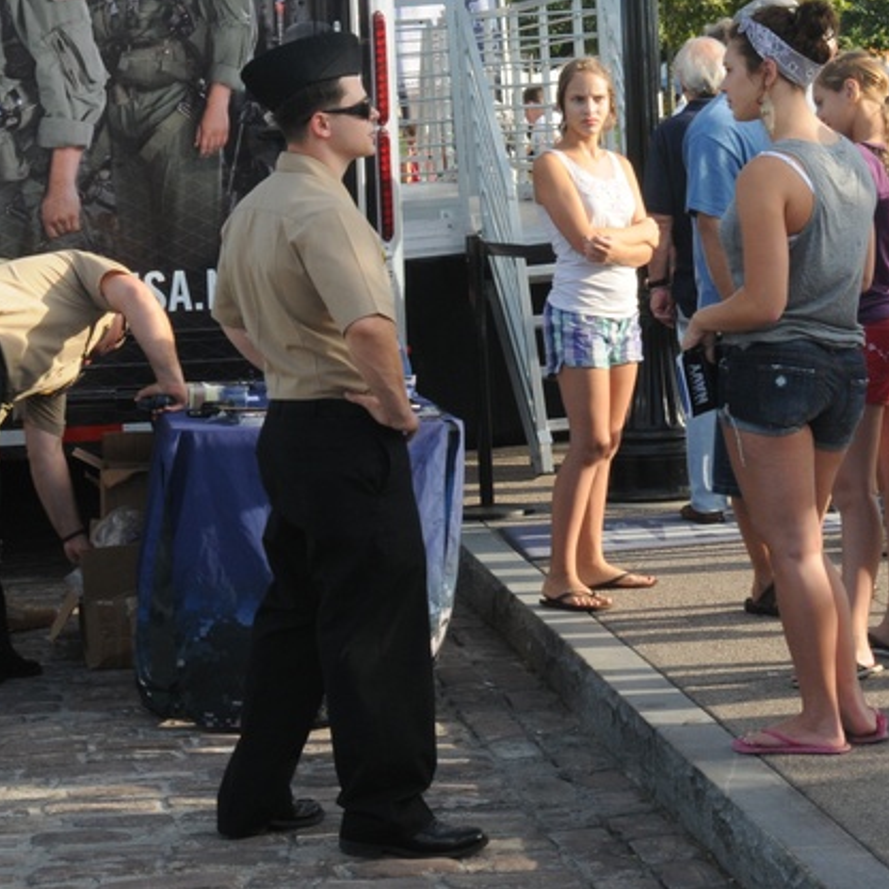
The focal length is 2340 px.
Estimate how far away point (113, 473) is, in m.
7.918
